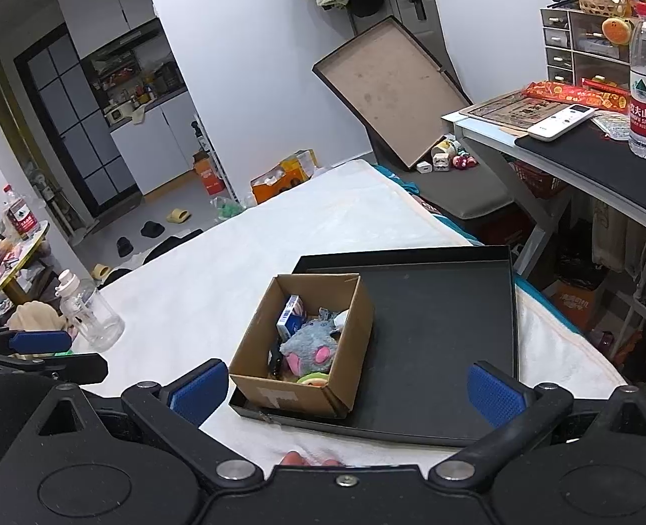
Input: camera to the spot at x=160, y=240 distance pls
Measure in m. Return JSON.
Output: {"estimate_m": 2.207}
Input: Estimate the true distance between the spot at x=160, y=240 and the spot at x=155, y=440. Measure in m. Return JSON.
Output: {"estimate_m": 2.369}
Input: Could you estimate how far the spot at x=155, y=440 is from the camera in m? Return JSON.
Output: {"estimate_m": 0.067}
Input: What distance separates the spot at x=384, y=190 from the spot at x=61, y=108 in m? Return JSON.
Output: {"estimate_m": 3.331}
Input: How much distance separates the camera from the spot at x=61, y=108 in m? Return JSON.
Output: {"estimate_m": 2.599}
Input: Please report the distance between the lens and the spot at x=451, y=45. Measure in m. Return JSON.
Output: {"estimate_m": 1.096}
